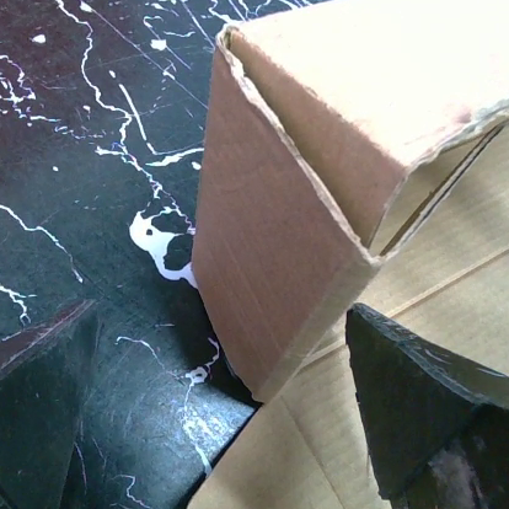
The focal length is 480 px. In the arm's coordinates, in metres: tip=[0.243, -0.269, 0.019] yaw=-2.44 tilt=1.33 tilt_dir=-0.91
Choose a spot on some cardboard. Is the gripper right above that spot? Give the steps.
Cardboard: at (411, 156)
Where the gripper would land: (219, 316)
Offset right in the picture ≈ 0.011 m
Offset up in the picture ≈ -0.007 m (measured parallel to the ground, though from here the point appears above the landing spot)
Picture right, in the arm's axes = (cos(yaw), sin(yaw)) = (cos(-2.44), sin(-2.44)) = (-0.764, -0.645)
Picture up, in the arm's axes = (-sin(yaw), cos(yaw)) = (0.645, -0.764)
Move = offset right · picture right + offset up · picture up = 0.011 · (-0.764, -0.645) + (-0.007) · (0.645, -0.764) = (-0.013, -0.002) m
New position = tip + move = (0.243, -0.269) + (-0.013, -0.002) = (0.230, -0.271) m
Distance to move = √((-0.013)² + (-0.002)²) = 0.013 m
Lined up (within 0.02 m)? 0.013 < 0.02, so yes
